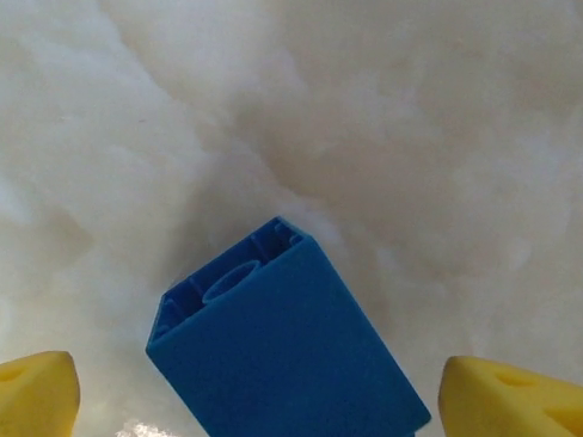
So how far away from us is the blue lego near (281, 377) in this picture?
7.5 cm.
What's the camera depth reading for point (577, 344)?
12.2 cm.
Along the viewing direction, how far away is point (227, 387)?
7.4 cm.
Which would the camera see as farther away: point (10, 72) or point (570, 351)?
Point (570, 351).
